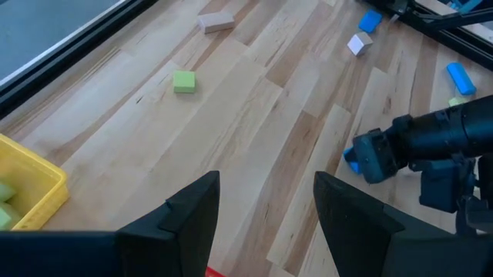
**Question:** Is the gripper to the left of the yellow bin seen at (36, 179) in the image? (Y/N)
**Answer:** N

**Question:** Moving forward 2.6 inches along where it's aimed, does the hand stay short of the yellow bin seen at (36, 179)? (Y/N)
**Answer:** Y

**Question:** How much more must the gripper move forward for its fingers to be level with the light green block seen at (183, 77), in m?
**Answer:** roughly 0.285 meters

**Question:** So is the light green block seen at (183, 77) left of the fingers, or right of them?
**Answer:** left

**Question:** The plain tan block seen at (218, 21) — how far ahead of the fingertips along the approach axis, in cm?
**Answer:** roughly 39.6 centimeters

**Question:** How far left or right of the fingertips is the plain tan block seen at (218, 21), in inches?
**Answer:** left: 2.6 inches

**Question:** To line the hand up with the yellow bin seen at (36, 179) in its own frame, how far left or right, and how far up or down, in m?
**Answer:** left: 0.245 meters, down: 0.078 meters

